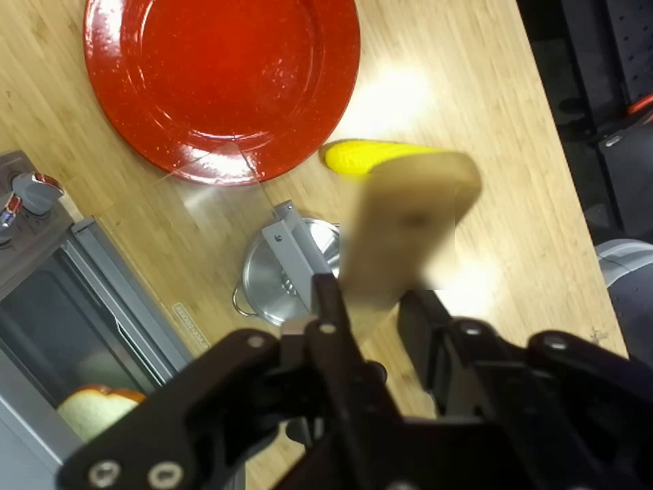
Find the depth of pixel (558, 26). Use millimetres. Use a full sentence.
The range from the camera to pixel (558, 26) is 666 millimetres.
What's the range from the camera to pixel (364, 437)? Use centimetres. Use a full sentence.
In this image, the depth of pixel (364, 437) is roughly 8.2 centimetres.
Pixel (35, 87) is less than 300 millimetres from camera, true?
No
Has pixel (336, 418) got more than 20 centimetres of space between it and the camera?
No
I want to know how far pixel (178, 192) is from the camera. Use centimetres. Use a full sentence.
Measured from the camera, pixel (178, 192) is 51.9 centimetres away.
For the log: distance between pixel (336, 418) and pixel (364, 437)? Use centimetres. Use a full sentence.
As the crow flies, pixel (336, 418) to pixel (364, 437) is 0.8 centimetres.
